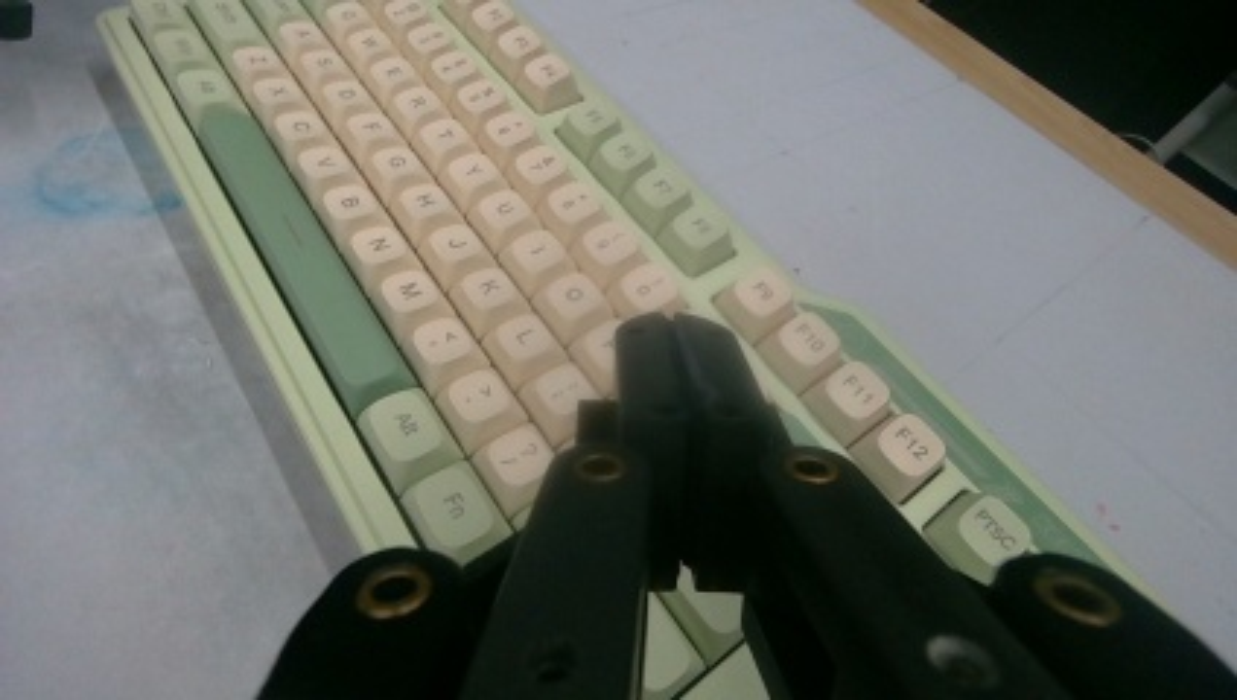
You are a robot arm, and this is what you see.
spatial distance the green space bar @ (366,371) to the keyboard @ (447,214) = 2 inches
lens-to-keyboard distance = 7 inches
